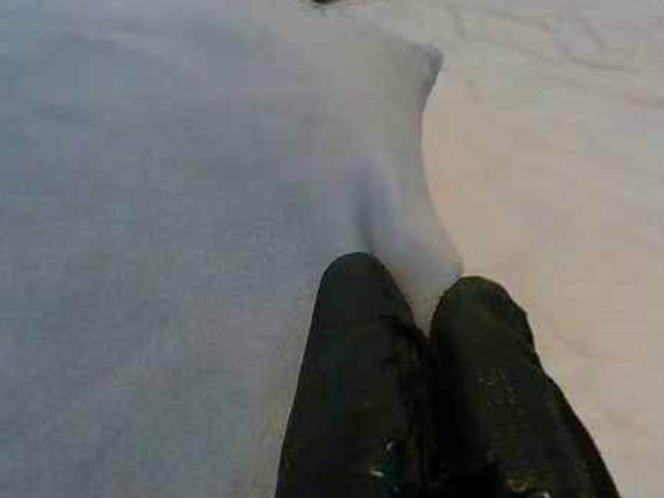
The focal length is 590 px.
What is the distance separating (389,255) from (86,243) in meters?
0.06

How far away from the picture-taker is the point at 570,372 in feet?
1.06

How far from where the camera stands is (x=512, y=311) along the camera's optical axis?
0.09m

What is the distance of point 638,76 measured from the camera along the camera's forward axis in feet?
1.98

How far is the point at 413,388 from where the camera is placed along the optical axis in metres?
0.07

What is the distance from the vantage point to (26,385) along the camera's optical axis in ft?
0.31

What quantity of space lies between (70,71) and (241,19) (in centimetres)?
4.7

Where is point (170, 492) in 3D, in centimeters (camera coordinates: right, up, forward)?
(-2.3, -3.5, 8.6)

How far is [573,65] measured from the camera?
0.65m

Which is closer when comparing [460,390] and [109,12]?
[460,390]

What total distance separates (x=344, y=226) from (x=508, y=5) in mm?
856

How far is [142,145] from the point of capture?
4.98 inches

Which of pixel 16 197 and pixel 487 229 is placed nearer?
pixel 16 197

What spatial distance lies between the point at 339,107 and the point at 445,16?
0.80 m

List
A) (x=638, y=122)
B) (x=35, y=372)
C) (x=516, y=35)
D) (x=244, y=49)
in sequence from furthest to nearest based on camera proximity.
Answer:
(x=516, y=35) > (x=638, y=122) > (x=244, y=49) > (x=35, y=372)

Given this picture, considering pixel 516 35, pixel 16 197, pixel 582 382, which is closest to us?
pixel 16 197

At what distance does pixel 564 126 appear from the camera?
0.54 metres

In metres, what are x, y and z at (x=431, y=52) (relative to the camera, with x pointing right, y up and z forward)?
(0.044, 0.087, 0.261)

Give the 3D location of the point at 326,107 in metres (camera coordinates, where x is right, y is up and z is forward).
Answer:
(-0.001, 0.031, 0.131)

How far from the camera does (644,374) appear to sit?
12.34 inches

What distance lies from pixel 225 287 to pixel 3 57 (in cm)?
8.9

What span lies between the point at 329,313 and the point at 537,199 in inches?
16.64
